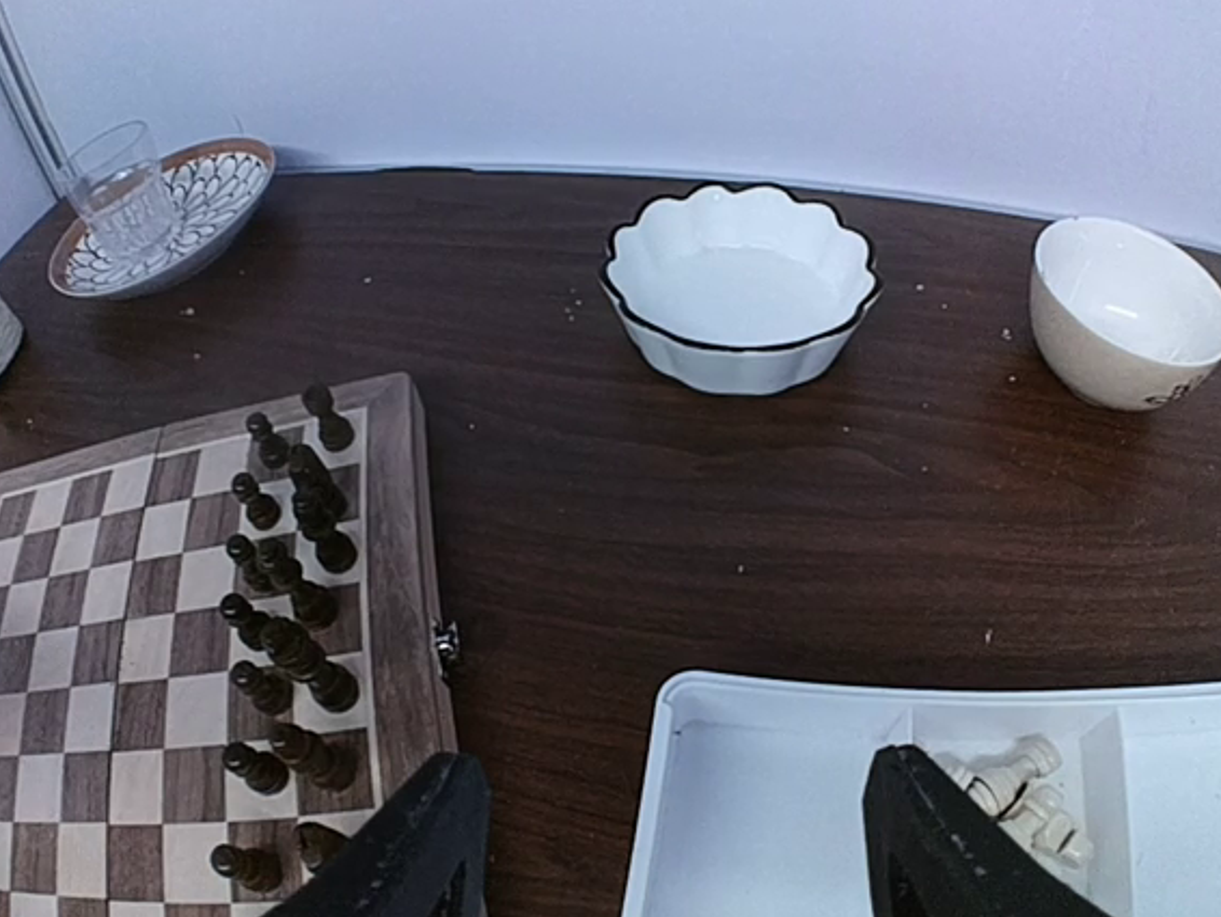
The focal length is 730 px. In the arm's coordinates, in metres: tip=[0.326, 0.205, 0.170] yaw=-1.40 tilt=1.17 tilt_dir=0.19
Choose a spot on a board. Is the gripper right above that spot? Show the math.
Board: pixel (104, 708)
Going straight down, the gripper lands at: (701, 889)
Error right in the image ~ -0.241 m
Error up in the image ~ 0.038 m
Image right, in the arm's axes = (cos(yaw), sin(yaw)) = (cos(-1.40), sin(-1.40)) = (0.170, -0.985)
Image up, in the arm's axes = (-sin(yaw), cos(yaw)) = (0.985, 0.170)
Move = error right * image right + error up * image up = -0.241 * (0.170, -0.985) + 0.038 * (0.985, 0.170) = (-0.004, 0.244) m
Target = tip + move = (0.326, 0.205) + (-0.004, 0.244) = (0.322, 0.449) m
Distance to move = sqrt((-0.004)**2 + 0.244**2) = 0.244 m
Lined up (within 0.02 m)? 0.244 >= 0.02, so no
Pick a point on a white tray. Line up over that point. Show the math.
White tray: pixel (1202, 788)
Going straight down, the gripper lands at: (701, 889)
Error right in the image ~ 0.200 m
Error up in the image ~ 0.006 m
Image right, in the arm's axes = (cos(yaw), sin(yaw)) = (cos(-1.40), sin(-1.40)) = (0.170, -0.985)
Image up, in the arm's axes = (-sin(yaw), cos(yaw)) = (0.985, 0.170)
Move = error right * image right + error up * image up = 0.200 * (0.170, -0.985) + 0.006 * (0.985, 0.170) = (0.040, -0.196) m
Target = tip + move = (0.326, 0.205) + (0.040, -0.196) = (0.366, 0.009) m
Distance to move = sqrt(0.040**2 + (-0.196)**2) = 0.200 m
Lined up to begin with (within 0.02 m)? 0.200 >= 0.02, so no
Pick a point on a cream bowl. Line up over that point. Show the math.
Cream bowl: pixel (1135, 324)
Going straight down, the gripper lands at: (701, 889)
Error right in the image ~ 0.256 m
Error up in the image ~ 0.250 m
Image right, in the arm's axes = (cos(yaw), sin(yaw)) = (cos(-1.40), sin(-1.40)) = (0.170, -0.985)
Image up, in the arm's axes = (-sin(yaw), cos(yaw)) = (0.985, 0.170)
Move = error right * image right + error up * image up = 0.256 * (0.170, -0.985) + 0.250 * (0.985, 0.170) = (0.290, -0.210) m
Target = tip + move = (0.326, 0.205) + (0.290, -0.210) = (0.616, -0.005) m
Distance to move = sqrt(0.290**2 + (-0.210)**2) = 0.358 m
Lined up to begin with (within 0.02 m)? 0.358 >= 0.02, so no
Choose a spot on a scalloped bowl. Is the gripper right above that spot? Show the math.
Scalloped bowl: pixel (743, 288)
Going straight down, the gripper lands at: (701, 889)
Error right in the image ~ 0.032 m
Error up in the image ~ 0.300 m
Image right, in the arm's axes = (cos(yaw), sin(yaw)) = (cos(-1.40), sin(-1.40)) = (0.170, -0.985)
Image up, in the arm's axes = (-sin(yaw), cos(yaw)) = (0.985, 0.170)
Move = error right * image right + error up * image up = 0.032 * (0.170, -0.985) + 0.300 * (0.985, 0.170) = (0.301, 0.019) m
Target = tip + move = (0.326, 0.205) + (0.301, 0.019) = (0.627, 0.224) m
Distance to move = sqrt(0.301**2 + 0.019**2) = 0.302 m
Lined up (within 0.02 m)? 0.302 >= 0.02, so no
